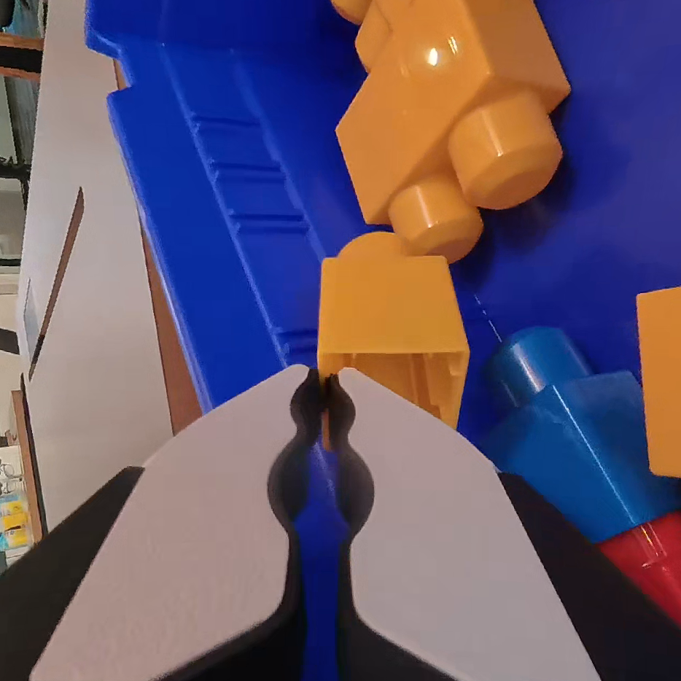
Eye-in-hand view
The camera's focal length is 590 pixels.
How far away from the viewer does the spot at pixel (x=180, y=387) sit, in cm? Just the number.
=> 33
How far away from the viewer does the spot at pixel (x=648, y=326) sit, in cm? Just the number.
=> 12
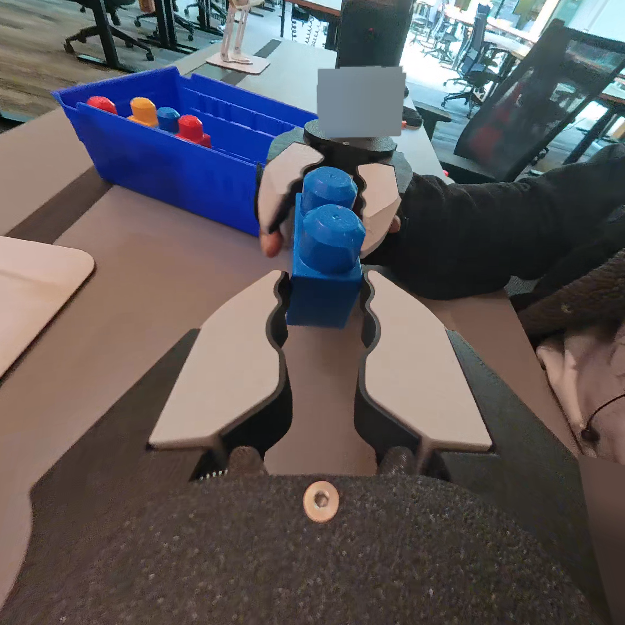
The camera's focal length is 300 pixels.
How far away from the viewer does the spot at pixel (x=560, y=58) sit, in cm? Just the number.
=> 84
How far away from the viewer does the spot at pixel (x=290, y=264) sit, in cm? Just the number.
=> 37
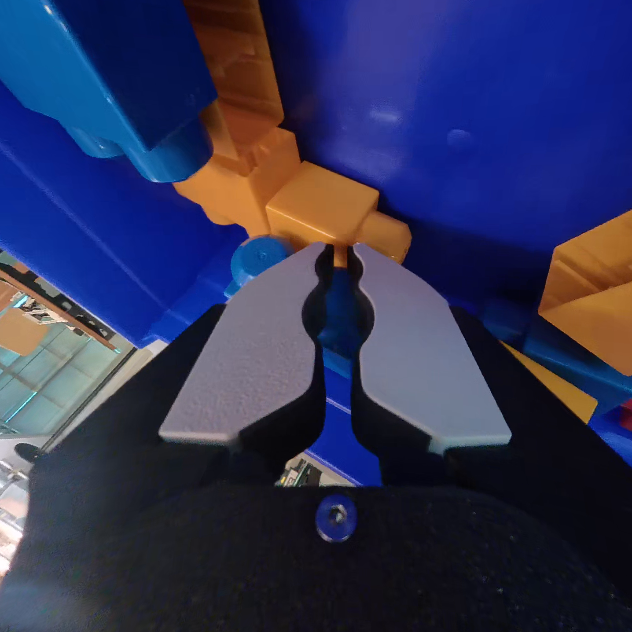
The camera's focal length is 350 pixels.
How far away from the viewer does the spot at pixel (x=198, y=279) sit, in cm? Just the number.
=> 23
How far away from the viewer does the spot at pixel (x=432, y=82) sit, in cm? Just the number.
=> 10
